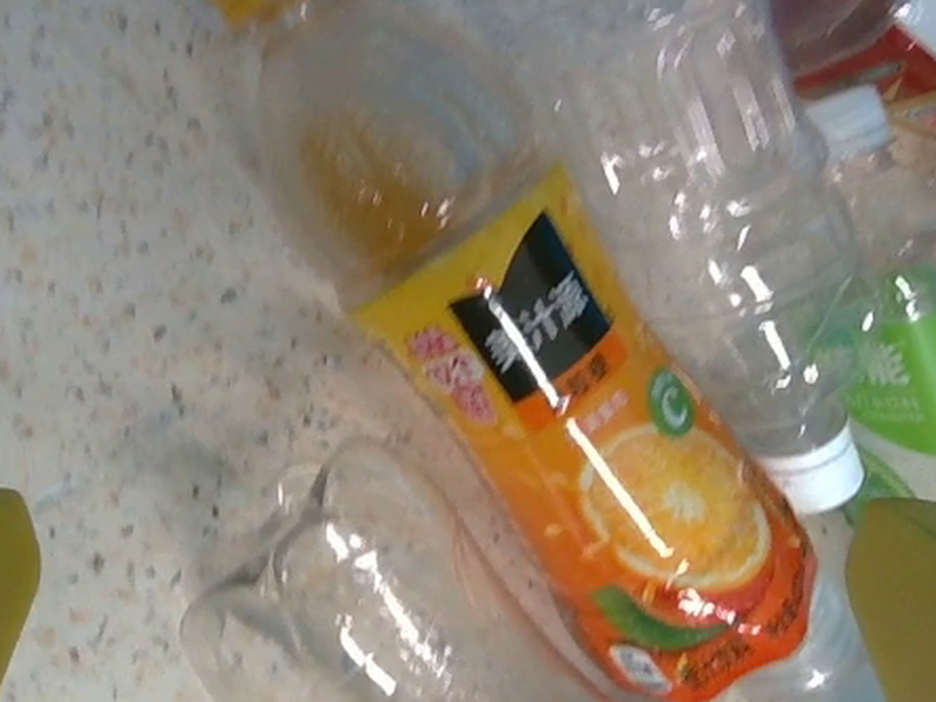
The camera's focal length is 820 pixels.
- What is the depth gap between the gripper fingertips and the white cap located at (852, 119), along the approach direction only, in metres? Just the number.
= 0.169
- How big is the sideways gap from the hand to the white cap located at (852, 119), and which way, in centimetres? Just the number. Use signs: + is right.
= +12.3
